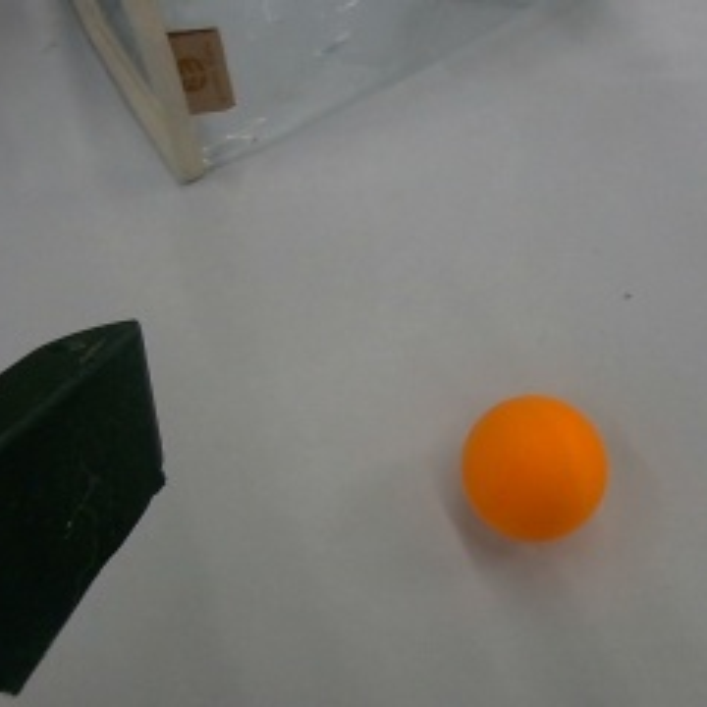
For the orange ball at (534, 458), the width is 0.037 meters.
